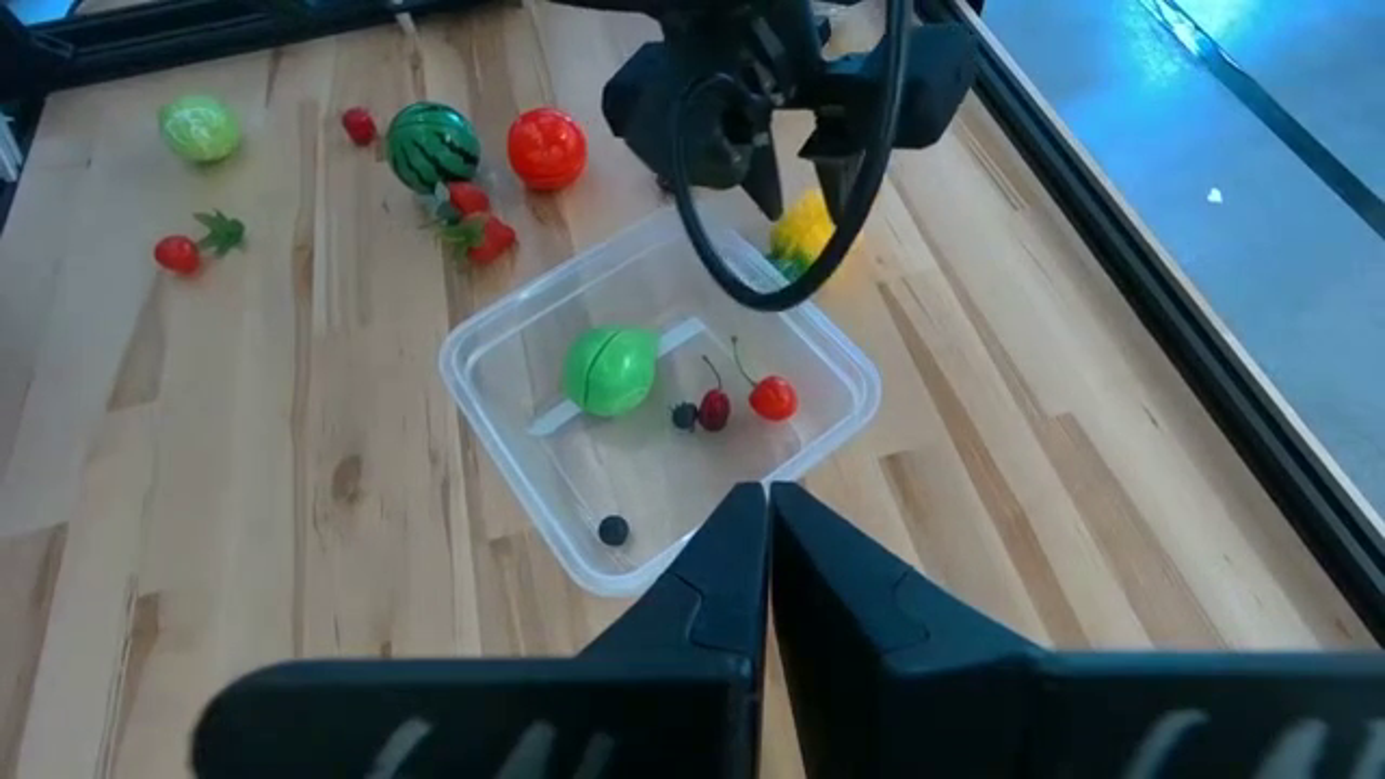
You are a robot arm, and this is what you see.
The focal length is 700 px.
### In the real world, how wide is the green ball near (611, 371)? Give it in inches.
It's about 1.9 inches across.

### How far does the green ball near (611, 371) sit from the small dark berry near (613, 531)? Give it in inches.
Estimated: 3.3 inches.

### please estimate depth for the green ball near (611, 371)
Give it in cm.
The green ball near (611, 371) sits about 37.5 centimeters away.

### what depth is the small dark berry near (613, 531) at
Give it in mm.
The camera is 364 millimeters from the small dark berry near (613, 531).

